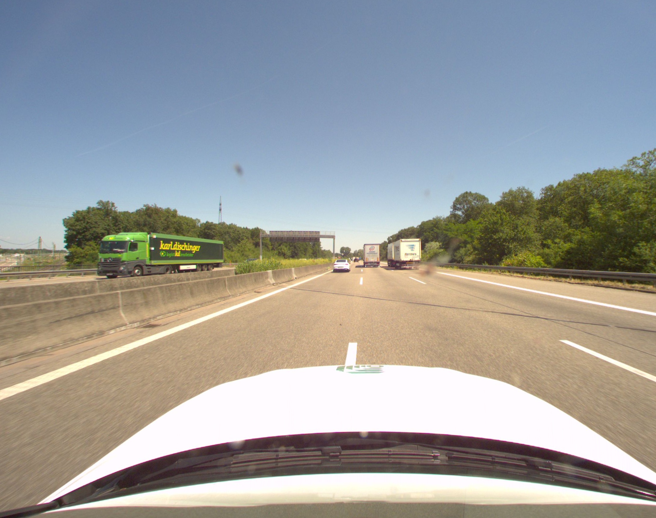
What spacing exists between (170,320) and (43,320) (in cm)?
249

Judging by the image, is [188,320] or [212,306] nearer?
[188,320]

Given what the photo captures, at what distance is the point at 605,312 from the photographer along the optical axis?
681 cm

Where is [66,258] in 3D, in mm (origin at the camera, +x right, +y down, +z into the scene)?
(-65740, -267, 80692)

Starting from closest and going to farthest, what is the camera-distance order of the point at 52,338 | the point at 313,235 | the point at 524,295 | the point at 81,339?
the point at 52,338 → the point at 81,339 → the point at 524,295 → the point at 313,235

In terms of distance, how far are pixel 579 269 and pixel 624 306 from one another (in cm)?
1141

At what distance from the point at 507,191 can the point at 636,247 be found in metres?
67.4

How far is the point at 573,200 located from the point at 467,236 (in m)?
21.1

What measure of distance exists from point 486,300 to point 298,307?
6.25 metres

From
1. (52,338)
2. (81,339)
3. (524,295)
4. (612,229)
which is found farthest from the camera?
(612,229)

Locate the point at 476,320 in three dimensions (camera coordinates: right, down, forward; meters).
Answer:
(3.45, 1.41, 6.46)

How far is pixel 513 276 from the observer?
1926 centimetres

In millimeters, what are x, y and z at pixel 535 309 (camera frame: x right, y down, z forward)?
(5866, 1398, 7697)

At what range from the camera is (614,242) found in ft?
49.3

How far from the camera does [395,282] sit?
1728 centimetres

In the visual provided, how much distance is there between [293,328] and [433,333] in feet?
9.59

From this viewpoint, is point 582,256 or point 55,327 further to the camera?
point 582,256

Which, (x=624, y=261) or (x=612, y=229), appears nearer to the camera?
(x=624, y=261)

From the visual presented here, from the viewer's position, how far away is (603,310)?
279 inches

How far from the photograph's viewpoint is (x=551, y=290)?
11.7 m

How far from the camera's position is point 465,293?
11240 millimetres

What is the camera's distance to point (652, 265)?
41.7ft

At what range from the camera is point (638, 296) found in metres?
9.40
